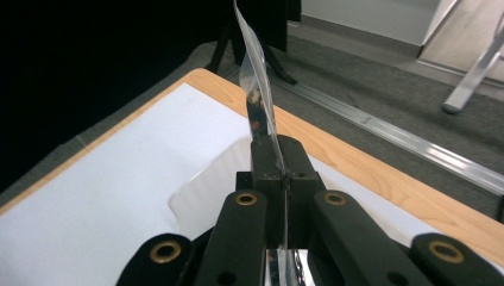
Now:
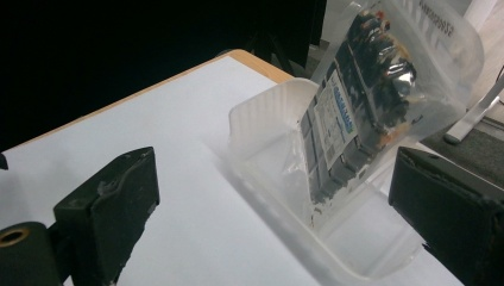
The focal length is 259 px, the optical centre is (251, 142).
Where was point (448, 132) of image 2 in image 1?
[446, 102]
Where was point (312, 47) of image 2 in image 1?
[291, 23]
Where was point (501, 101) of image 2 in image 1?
[501, 57]
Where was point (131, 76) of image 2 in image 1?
[105, 92]
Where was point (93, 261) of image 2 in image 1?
on the gripper
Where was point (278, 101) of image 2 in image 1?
[234, 162]
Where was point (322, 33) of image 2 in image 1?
[302, 8]
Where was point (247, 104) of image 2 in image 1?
[191, 184]
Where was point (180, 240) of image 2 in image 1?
out of view
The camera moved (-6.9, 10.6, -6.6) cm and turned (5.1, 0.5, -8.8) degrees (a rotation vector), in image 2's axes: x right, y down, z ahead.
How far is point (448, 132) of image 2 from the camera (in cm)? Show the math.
In image 1: (446, 102)
Lens distortion: small
Corrected for the turn = (446, 102) rotated by (-5.1, -0.5, 8.8) degrees = (444, 155)
Parallax in y = 155 - 132 = 23 px
Pixels from centre = 155 - 142 = 13 px
Depth = (focal length × move down - pixels from centre × move ahead) / parallax = (259 × 10.6 - 13 × (-6.6)) / 23 = (2745.4 - (-85.8)) / 23 = 2831.2 / 23 = 123.1 cm
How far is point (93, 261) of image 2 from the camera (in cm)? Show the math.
In image 1: it moves with the camera, so can't triangulate
Depth by eye ≈ 6.1 cm
